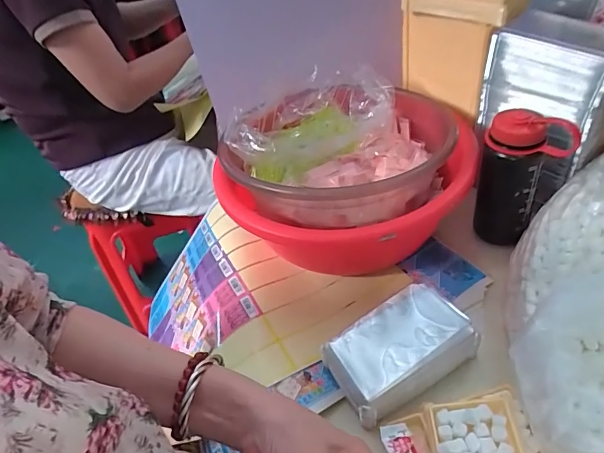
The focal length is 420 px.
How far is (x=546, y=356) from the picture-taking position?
1.082 ft

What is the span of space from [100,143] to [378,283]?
0.707 metres

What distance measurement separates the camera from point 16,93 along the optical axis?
84.2cm

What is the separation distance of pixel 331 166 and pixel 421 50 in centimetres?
25.2

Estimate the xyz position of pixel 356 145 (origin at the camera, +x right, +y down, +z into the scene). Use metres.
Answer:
(0.073, -0.109, 0.560)

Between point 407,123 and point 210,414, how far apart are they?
44.4 cm

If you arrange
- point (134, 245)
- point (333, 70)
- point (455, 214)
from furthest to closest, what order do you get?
point (134, 245) → point (455, 214) → point (333, 70)

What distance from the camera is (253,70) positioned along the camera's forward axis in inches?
22.67

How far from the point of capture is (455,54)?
589mm

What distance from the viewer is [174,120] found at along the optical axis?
1056 mm

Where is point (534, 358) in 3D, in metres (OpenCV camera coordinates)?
(0.192, 0.109, 0.333)

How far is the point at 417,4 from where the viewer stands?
509mm

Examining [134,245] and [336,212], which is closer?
[336,212]

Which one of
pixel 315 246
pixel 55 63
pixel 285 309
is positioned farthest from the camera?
pixel 55 63

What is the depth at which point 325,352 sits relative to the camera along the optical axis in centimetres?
41.6

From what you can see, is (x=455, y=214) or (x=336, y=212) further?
(x=455, y=214)

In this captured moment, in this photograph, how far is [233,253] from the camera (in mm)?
575

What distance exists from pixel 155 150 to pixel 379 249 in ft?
2.263

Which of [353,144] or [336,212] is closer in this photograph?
[336,212]

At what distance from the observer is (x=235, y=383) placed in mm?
315

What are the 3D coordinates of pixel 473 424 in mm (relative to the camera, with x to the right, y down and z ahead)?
(149, 172, 354)

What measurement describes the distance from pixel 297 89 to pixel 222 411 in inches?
17.04

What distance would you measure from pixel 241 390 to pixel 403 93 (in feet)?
1.487
